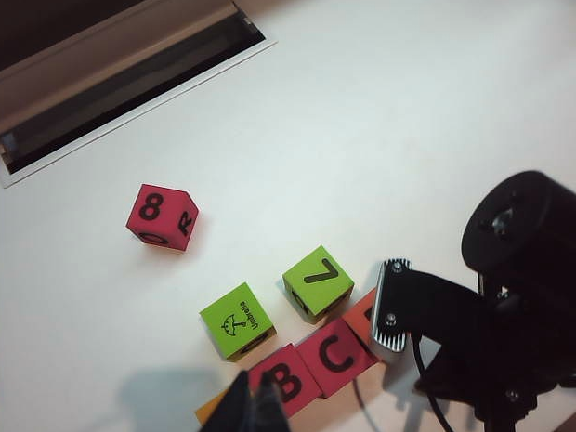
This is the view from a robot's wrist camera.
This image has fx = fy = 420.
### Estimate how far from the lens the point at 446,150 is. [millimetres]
506 millimetres

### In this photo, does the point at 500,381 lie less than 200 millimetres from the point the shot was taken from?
No

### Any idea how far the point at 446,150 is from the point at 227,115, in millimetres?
276 millimetres

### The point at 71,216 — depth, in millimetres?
502 millimetres

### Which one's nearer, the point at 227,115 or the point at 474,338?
The point at 474,338

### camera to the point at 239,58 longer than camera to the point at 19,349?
Yes

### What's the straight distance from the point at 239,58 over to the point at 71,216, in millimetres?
299 millimetres

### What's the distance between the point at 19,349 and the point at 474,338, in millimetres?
440 millimetres

